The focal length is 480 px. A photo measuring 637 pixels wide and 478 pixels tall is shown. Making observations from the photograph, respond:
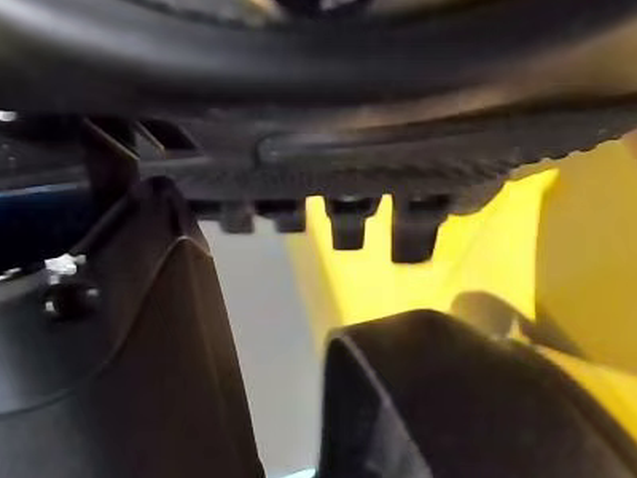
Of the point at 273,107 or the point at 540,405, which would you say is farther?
the point at 540,405

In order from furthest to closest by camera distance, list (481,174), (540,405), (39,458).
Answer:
(540,405), (481,174), (39,458)

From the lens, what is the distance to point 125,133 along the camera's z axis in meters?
0.069

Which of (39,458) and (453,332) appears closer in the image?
(39,458)

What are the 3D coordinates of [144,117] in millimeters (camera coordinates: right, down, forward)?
(-22, -15, 60)

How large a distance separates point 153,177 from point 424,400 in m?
0.099

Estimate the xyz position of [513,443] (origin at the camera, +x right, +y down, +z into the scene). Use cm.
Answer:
(5.0, 5.3, 12.8)

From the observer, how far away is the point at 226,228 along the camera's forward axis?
108mm

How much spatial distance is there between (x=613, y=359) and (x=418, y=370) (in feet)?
0.158

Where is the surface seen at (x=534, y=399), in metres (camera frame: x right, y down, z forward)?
(0.056, 0.042, 0.132)

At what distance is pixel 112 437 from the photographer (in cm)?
5.3

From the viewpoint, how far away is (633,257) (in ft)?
0.401

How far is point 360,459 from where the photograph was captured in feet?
0.522

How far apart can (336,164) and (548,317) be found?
10.4 cm

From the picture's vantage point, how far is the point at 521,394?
0.435 ft

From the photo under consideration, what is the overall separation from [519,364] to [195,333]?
10.1 cm

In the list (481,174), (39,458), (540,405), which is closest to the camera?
(39,458)

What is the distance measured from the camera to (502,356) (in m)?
0.141

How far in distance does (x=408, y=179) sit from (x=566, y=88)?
1.05 inches

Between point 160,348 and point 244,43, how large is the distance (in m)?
0.039

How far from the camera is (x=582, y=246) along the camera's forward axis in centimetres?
13.5

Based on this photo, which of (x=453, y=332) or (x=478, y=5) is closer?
(x=478, y=5)

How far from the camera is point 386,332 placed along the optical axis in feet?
0.471
